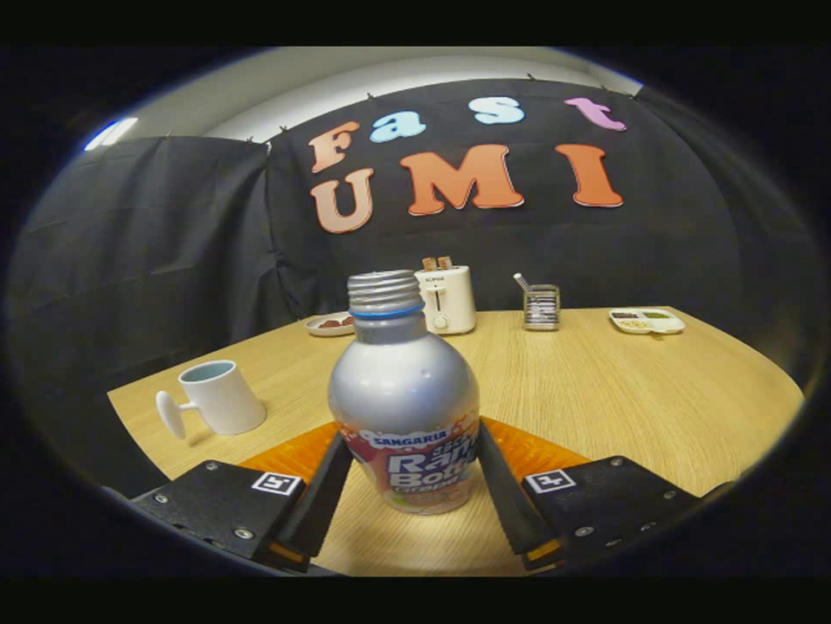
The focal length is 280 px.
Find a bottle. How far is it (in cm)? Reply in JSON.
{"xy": [403, 403], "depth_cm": 9.5}
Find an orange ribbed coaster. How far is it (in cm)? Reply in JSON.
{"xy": [537, 451], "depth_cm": 9.8}
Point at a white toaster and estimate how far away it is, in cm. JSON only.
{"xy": [447, 300], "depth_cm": 56.4}
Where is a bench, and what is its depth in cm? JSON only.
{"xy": [623, 390], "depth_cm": 24.6}
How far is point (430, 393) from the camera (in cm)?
9.7
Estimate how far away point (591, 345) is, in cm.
39.3
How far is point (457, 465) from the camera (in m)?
0.11
